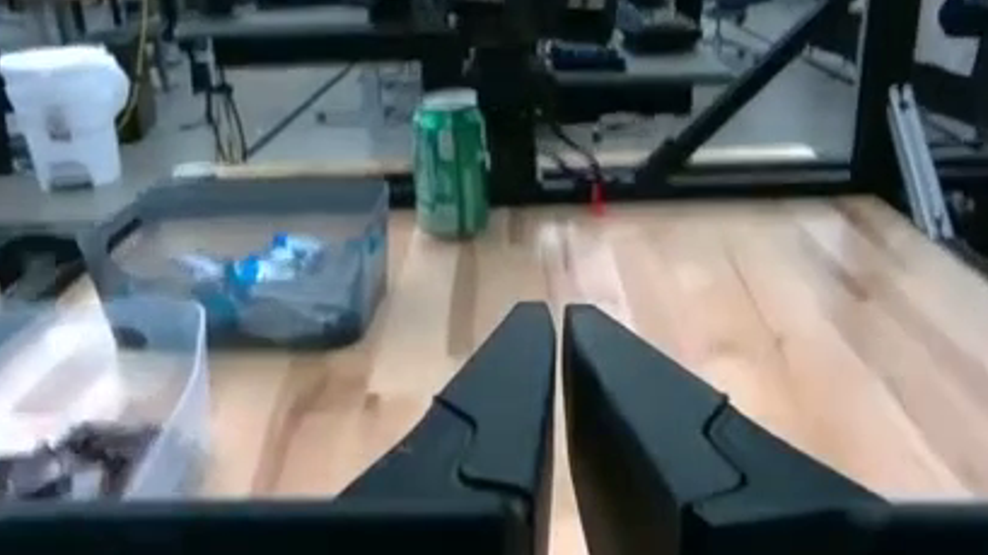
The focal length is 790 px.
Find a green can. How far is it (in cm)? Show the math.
Location: (452, 167)
Opposite edges: (447, 91), (453, 238)
Size in pixels = sqrt((453 - 447)**2 + (238 - 91)**2) = 147 px
Actual size ~ 12.9 cm
Depth = focal length * actual size / size in pixels = 790 * 12.9 / 147 = 69.3 cm
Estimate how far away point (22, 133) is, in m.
3.594
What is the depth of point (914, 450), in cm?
40.6
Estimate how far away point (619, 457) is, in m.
0.076
